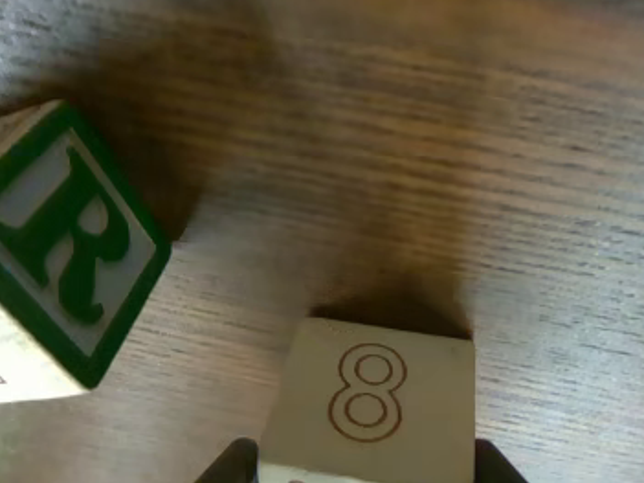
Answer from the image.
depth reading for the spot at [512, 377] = 10.5cm
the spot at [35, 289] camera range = 7.3cm
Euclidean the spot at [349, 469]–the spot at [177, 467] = 8.8cm
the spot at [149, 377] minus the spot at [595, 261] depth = 4.4cm
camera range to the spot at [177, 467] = 15.4cm
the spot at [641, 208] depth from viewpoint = 7.8cm
